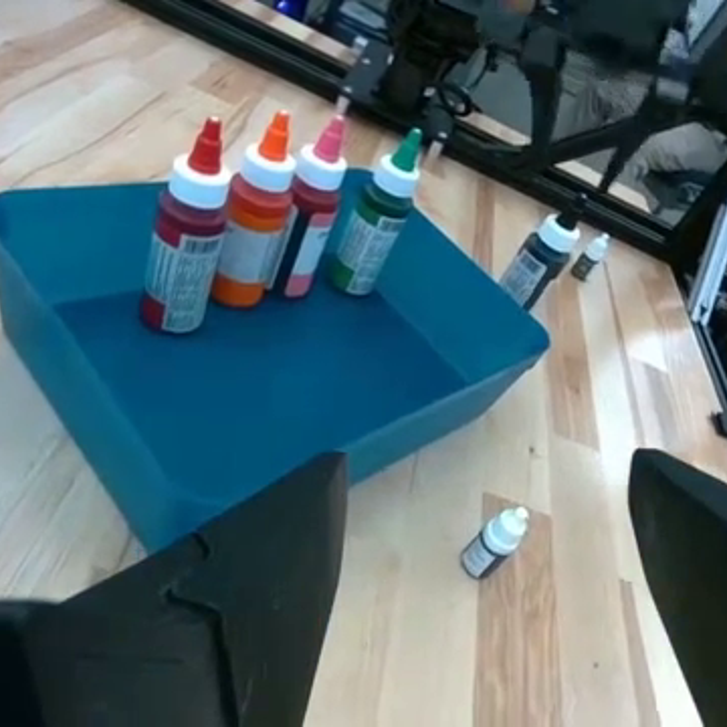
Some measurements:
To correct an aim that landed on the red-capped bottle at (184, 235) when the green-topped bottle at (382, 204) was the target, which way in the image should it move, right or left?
right

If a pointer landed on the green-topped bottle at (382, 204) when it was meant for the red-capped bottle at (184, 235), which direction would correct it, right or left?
left

